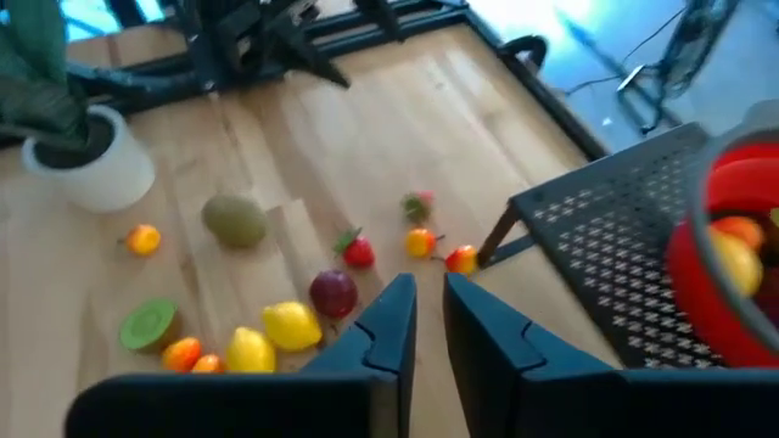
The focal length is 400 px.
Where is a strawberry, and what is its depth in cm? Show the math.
Position in the image: (353, 247)
Edges: (343, 234), (364, 266)
Span in the image = √((364 − 343)² + (266 − 234)²) = 38 px
Physical span ≈ 4.2 cm
Depth = focal length × physical span / span in the image = 400 × 4.2 / 38 = 44.2 cm
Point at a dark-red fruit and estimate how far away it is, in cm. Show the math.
Position in the image: (334, 287)
Edges: (333, 270), (333, 318)
Span in the image = 318 − 270 = 48 px
Physical span ≈ 4.5 cm
Depth = focal length × physical span / span in the image = 400 × 4.5 / 48 = 37.5 cm
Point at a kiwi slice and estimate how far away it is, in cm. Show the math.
Position in the image: (150, 329)
Edges: (122, 325), (180, 325)
Span in the image = 180 − 122 = 58 px
Physical span ≈ 5.0 cm
Depth = focal length × physical span / span in the image = 400 × 5.0 / 58 = 34.5 cm
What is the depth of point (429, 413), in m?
0.362
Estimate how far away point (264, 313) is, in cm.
37.5
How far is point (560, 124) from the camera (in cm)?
54.9
